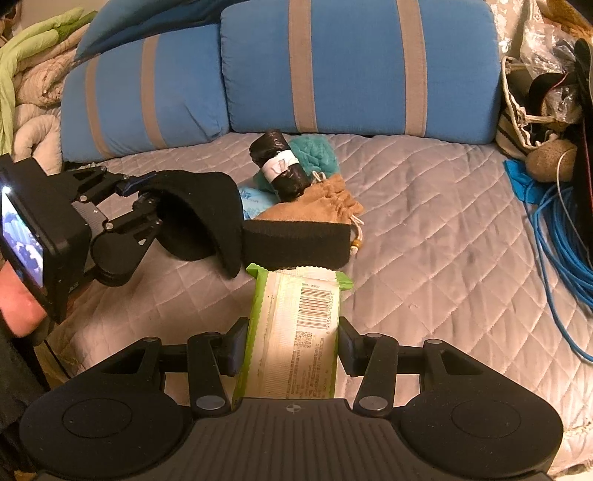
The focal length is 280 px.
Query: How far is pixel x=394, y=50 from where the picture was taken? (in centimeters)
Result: Maybe 36.2 cm.
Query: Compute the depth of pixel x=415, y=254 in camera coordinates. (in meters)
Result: Maybe 0.295 m.
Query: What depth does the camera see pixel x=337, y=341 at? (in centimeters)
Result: Approximately 12.9 cm.
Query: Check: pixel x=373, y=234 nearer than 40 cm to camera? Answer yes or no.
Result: Yes
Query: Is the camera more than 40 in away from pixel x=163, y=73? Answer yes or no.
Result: No
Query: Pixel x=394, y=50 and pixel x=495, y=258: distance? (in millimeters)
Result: ~380 mm
